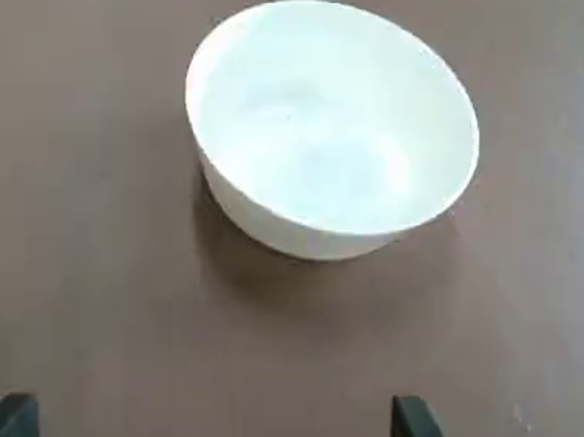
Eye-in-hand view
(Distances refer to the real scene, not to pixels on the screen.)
| point-to-point distance point column 535, row 31–point column 206, row 297 | 262 millimetres. |
| point column 332, row 261 depth from viewpoint | 258 millimetres. |
| point column 206, row 297 depth value | 238 millimetres. |
| camera-to-point column 224, row 389 distance | 222 millimetres. |
| point column 155, row 73 distance from viewpoint | 288 millimetres. |
